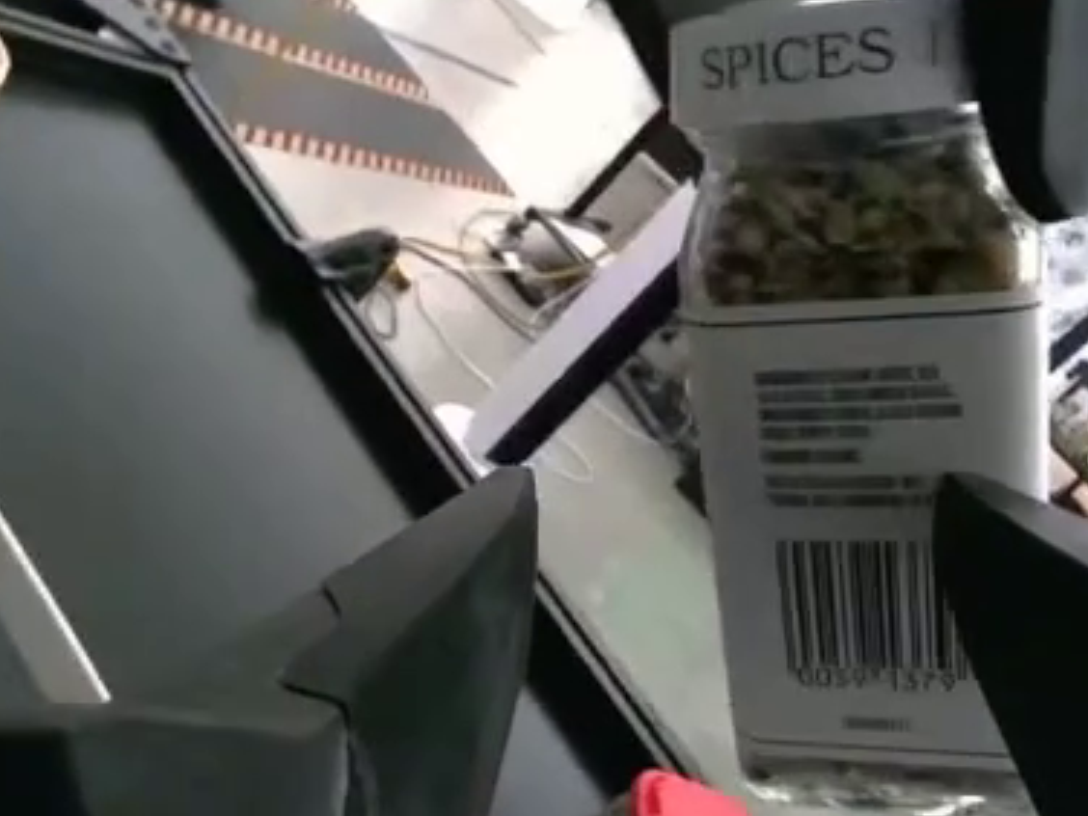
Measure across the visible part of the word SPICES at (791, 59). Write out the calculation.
Real span ≈ 2.2 cm
Edge pixels: (701, 69), (891, 49)
Span in the image = sqrt((891 - 701)^2 + (69 - 49)^2) = 191 px
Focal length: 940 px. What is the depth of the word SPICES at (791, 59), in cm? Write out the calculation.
Depth = focal length * real span / span in the image = 940 * 2.2 / 191 = 10.8 cm
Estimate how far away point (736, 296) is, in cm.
11.2
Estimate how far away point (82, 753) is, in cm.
3.4
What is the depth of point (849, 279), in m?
0.108
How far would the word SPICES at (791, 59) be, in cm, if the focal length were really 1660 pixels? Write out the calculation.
Depth = focal length * real span / span in the image = 1660 * 2.2 / 191 = 19.1 cm
